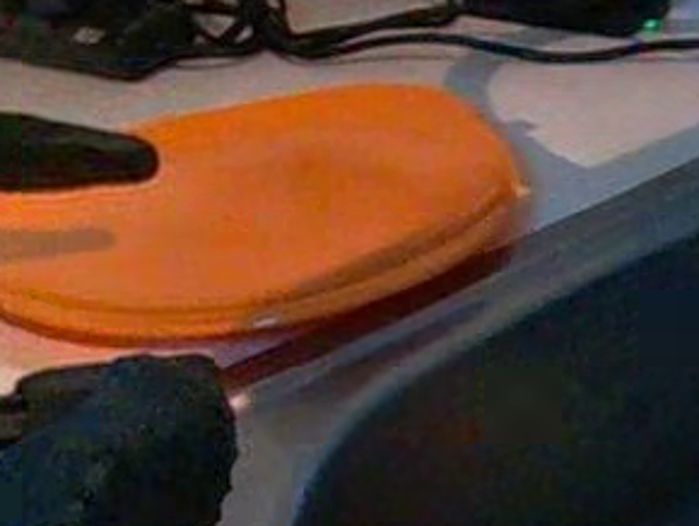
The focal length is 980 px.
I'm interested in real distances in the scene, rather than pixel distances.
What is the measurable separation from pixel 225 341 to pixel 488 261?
10.1cm

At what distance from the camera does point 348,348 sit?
323 mm

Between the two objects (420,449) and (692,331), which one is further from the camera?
(692,331)

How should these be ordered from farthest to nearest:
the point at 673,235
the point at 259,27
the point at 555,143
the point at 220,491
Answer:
the point at 259,27 > the point at 555,143 > the point at 673,235 > the point at 220,491

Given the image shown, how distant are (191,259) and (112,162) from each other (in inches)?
2.50

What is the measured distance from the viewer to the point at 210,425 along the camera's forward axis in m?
0.095

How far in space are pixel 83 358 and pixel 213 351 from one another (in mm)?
46

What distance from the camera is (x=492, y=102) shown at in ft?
1.680

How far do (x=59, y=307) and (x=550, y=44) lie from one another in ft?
1.134

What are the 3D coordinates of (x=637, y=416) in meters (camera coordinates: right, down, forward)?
(0.117, 0.063, 0.381)

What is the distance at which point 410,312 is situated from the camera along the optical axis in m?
0.340

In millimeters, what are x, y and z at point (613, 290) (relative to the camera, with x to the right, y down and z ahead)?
(100, 11, 359)

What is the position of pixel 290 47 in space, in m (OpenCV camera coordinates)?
(-0.035, -0.133, 0.622)

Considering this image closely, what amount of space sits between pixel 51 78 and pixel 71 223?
0.263 metres

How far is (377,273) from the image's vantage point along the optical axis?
0.343m

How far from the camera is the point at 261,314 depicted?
0.331 m

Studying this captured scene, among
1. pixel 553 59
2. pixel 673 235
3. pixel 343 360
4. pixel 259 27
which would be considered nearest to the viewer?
pixel 343 360

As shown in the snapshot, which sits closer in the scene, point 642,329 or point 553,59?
point 642,329

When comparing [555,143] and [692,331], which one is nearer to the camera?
[692,331]

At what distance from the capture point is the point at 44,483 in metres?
0.075

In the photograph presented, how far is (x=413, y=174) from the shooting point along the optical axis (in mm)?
416

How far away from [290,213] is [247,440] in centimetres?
13.6

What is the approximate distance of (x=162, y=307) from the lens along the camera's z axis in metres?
0.349
